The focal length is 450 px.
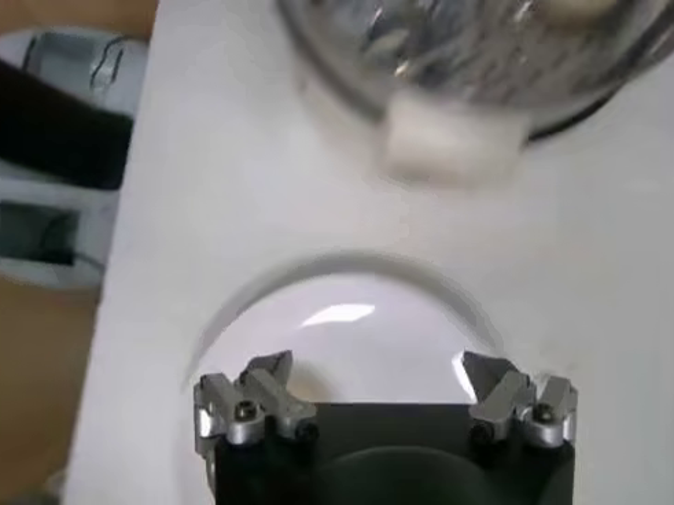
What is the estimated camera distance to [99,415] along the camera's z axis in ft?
1.412

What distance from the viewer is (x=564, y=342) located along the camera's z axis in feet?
1.447

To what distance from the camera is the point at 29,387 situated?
1192 mm

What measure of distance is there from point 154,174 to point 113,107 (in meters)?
0.675

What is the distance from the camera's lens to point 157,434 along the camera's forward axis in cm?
42.9

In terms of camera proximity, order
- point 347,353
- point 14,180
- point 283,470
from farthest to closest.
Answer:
point 14,180, point 347,353, point 283,470

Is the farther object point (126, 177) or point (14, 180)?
point (14, 180)

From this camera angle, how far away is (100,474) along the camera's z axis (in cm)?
42.4

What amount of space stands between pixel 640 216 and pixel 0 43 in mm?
1295

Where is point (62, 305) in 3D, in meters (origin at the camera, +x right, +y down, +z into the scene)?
(-0.717, 0.138, 1.202)

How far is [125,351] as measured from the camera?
0.438 metres

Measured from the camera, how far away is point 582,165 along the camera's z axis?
0.460 meters

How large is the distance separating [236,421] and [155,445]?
342mm

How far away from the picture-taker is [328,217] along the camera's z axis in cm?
45.3

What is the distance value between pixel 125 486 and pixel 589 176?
0.550m

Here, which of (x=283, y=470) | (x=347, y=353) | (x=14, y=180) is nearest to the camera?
(x=283, y=470)

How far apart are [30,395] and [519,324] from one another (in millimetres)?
1265

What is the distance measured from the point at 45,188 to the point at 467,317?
941 mm

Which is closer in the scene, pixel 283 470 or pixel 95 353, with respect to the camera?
pixel 283 470

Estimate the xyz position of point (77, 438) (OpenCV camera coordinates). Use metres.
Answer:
(-0.242, 0.174, 0.428)

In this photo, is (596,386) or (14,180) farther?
(14,180)

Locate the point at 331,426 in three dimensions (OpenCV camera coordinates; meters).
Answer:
(-0.002, 0.059, 0.153)

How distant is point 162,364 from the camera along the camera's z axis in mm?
437
